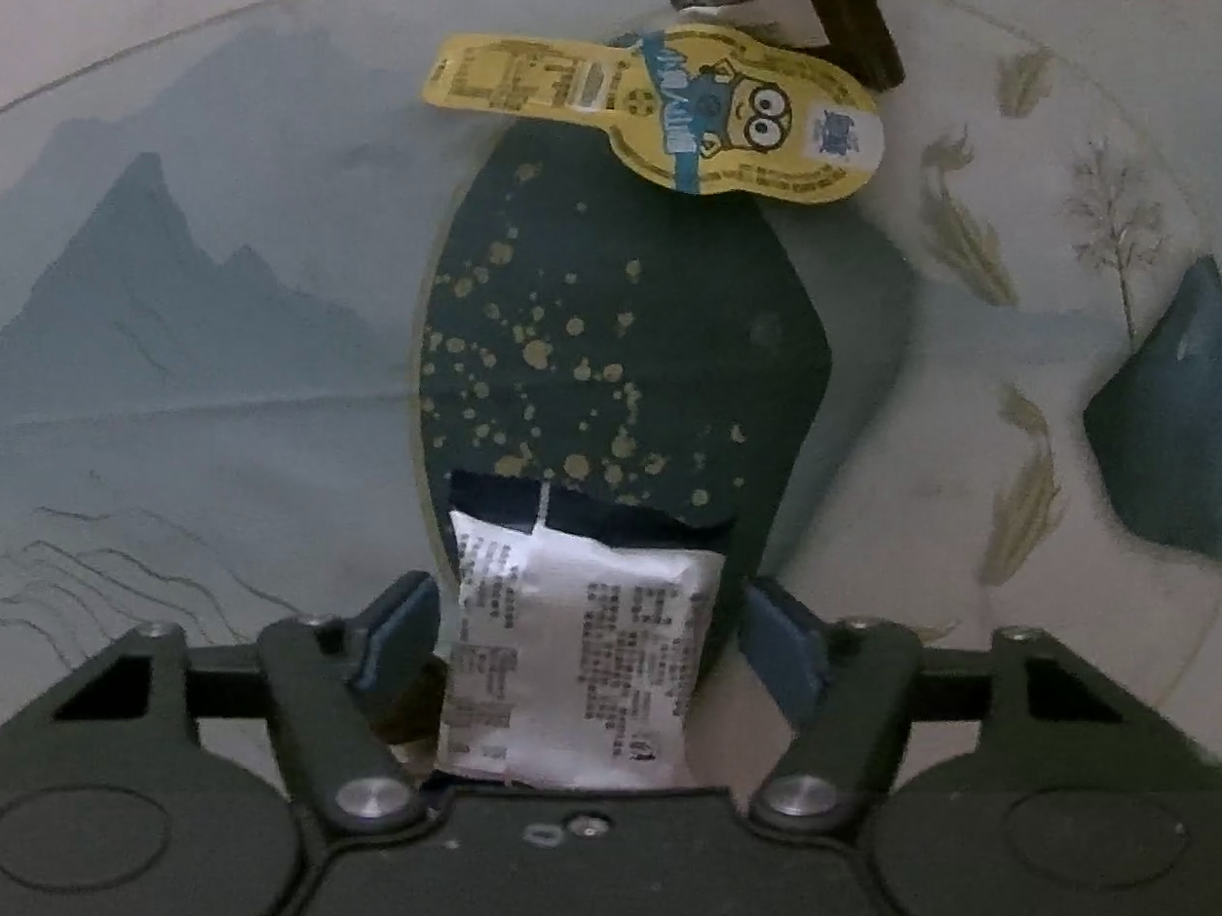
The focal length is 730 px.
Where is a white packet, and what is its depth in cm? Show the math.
Pixel: (578, 633)
Edge pixels: (458, 622), (700, 659)
Size in pixels = sqrt((700 - 458)^2 + (659 - 622)^2) = 245 px
Physical size: about 5.3 cm
Distance = focal length * physical size / size in pixels = 730 * 5.3 / 245 = 15.8 cm
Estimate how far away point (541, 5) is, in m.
0.195
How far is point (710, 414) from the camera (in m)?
0.174
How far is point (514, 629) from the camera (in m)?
0.152
